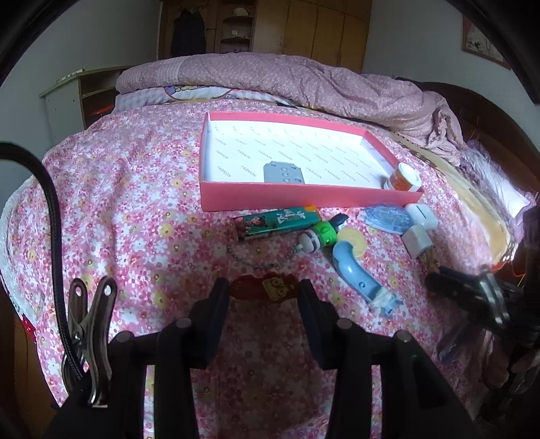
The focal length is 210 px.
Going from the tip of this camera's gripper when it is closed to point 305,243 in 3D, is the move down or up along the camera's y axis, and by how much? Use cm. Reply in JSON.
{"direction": "up", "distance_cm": 2.5}

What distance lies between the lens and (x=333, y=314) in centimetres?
8.4

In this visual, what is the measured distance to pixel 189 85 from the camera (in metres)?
0.601

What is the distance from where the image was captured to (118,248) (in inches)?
5.72

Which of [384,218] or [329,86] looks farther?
[329,86]

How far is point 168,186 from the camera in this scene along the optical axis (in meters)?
0.191

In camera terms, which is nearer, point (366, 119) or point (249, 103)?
point (249, 103)

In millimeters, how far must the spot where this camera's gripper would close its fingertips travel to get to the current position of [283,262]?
33

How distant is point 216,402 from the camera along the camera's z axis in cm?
8.8

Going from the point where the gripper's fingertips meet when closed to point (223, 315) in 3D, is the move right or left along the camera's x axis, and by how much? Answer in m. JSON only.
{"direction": "left", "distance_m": 0.019}

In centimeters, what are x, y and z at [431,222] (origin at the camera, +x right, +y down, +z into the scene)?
(21.4, -1.1, 19.5)

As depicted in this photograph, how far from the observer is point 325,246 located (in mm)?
172

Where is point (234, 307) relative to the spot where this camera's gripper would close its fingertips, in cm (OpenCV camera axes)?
(-1.8, 1.6, 0.0)

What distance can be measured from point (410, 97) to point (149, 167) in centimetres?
90.7

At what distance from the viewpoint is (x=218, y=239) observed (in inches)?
6.44

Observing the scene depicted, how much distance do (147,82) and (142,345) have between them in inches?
34.44

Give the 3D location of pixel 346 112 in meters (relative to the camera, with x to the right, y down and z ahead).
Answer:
(0.319, -0.441, 0.633)

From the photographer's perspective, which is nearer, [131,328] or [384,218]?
[131,328]

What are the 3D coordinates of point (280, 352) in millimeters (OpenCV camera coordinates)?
(12, 76, 114)

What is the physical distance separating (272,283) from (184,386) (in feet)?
0.261

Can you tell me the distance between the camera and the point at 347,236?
0.551 ft

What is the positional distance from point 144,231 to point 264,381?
0.482 feet

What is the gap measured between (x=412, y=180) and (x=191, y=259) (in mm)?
257

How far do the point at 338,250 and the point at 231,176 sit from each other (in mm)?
131

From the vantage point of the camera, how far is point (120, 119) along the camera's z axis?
345mm

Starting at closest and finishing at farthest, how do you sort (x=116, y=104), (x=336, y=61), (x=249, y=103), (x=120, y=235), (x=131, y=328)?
(x=131, y=328) < (x=120, y=235) < (x=249, y=103) < (x=116, y=104) < (x=336, y=61)

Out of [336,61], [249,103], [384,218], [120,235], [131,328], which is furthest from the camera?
[336,61]
